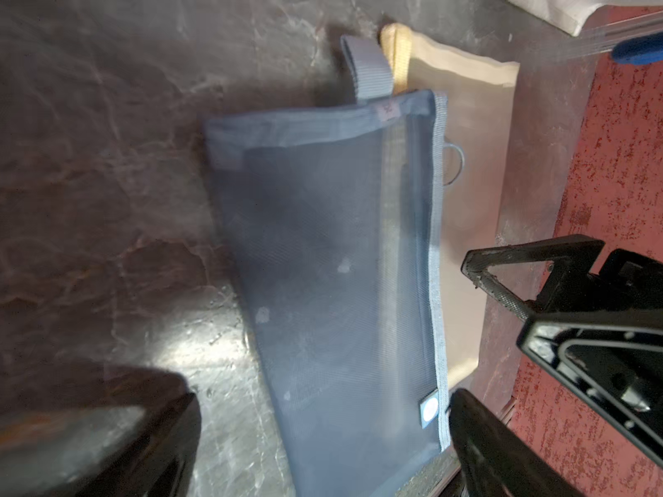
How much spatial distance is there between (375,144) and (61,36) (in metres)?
0.110

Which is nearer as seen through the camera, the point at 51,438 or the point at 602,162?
the point at 51,438

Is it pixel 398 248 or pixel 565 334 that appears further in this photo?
pixel 398 248

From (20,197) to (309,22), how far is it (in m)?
0.098

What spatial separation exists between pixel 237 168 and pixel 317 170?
0.113 feet

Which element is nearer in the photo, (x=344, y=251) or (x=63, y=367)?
(x=63, y=367)

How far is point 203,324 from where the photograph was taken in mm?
94

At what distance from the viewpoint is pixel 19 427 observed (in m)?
0.067

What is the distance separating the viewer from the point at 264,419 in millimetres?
122

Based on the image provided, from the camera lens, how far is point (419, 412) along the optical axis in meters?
0.184

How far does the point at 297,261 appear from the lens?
11.7cm

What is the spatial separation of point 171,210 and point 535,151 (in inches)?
16.56

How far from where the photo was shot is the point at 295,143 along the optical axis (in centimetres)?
10.4

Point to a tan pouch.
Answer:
(479, 172)

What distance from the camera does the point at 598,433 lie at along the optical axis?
0.539 m

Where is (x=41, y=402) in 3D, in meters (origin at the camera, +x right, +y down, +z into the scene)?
(-0.073, 0.036, 0.069)

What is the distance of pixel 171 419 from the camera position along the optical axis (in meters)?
0.080

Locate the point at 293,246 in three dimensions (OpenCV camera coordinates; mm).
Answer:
(-16, -1, 114)
